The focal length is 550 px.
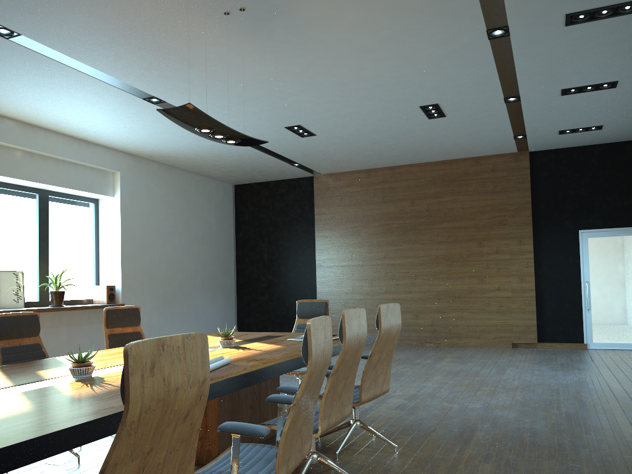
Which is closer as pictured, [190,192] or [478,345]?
[478,345]

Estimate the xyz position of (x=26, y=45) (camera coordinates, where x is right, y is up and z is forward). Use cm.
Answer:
(-286, 214, 540)

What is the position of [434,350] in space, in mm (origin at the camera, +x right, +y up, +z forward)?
(2232, -1662, 10327)

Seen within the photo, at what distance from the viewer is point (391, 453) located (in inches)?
162

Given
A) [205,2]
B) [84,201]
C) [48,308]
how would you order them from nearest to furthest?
1. [205,2]
2. [48,308]
3. [84,201]

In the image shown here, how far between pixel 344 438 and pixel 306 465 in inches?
30.6

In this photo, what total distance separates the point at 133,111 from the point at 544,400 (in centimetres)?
626

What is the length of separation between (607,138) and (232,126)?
6490 millimetres

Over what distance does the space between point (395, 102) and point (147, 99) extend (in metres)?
3.24

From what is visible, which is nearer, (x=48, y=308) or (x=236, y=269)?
(x=48, y=308)

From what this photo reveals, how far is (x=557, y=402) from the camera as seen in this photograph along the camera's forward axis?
568 centimetres

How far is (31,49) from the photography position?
5.49 metres

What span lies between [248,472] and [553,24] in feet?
16.3

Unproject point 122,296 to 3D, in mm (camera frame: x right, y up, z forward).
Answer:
(-3351, -594, 9469)

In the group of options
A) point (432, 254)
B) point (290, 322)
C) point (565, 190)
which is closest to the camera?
point (565, 190)

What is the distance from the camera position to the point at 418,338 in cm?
1102

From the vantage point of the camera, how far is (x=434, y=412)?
17.6ft

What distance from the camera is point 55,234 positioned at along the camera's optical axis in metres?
8.85

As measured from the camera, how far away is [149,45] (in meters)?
5.45

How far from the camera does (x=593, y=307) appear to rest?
32.5 feet

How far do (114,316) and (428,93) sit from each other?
4.69 metres

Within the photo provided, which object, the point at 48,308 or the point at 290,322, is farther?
the point at 290,322

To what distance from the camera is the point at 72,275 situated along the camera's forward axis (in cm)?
914
